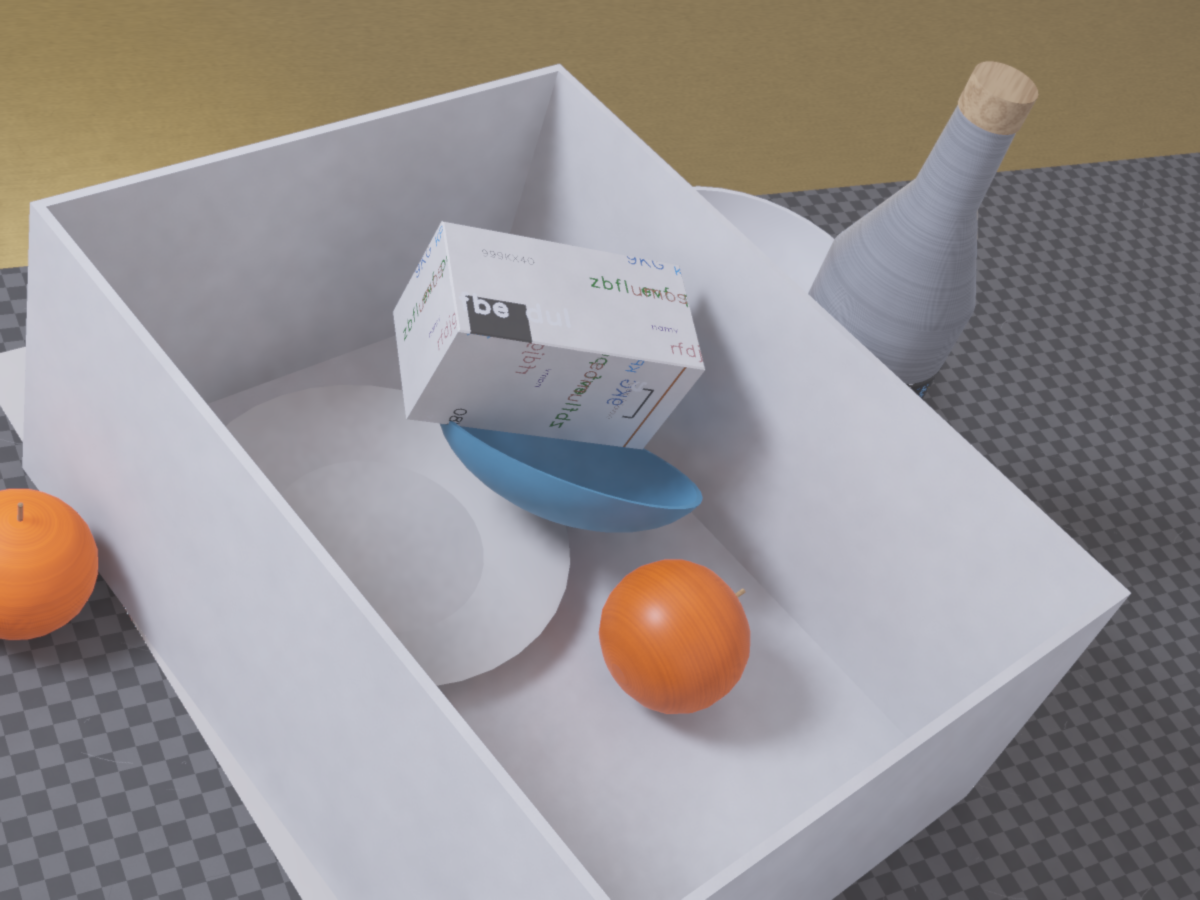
From the viewpoint of this photo, the box at <544, 338> is 75.2 cm away.
From the lens, pixel <463, 524> is about 85.4 cm away.
The direct distance between pixel <360, 861> and the box at <544, 338> works out to 24.5 cm.
In this image, the depth of the bowl at <580, 469> is roughly 88.3 cm.
Pixel <278, 378> has a depth from the camera of 89.4 cm.
The image puts pixel <314, 45> at a depth of 258.2 cm.
The camera sees pixel <820, 701> at a depth of 84.3 cm.
